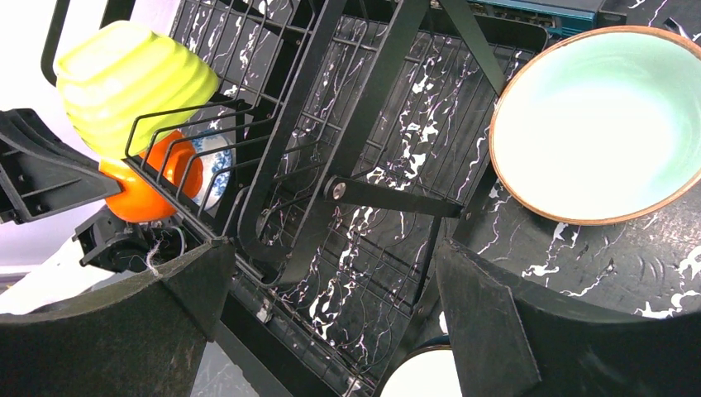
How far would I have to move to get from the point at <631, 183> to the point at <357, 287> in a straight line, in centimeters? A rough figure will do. 29 cm.
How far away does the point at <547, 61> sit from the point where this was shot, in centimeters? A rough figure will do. 23 cm.
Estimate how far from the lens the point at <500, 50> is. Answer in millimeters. 354 mm.
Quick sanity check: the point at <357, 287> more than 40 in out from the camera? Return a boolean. False
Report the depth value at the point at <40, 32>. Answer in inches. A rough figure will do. 23 in.
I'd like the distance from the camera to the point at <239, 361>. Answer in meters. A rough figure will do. 0.51 m.
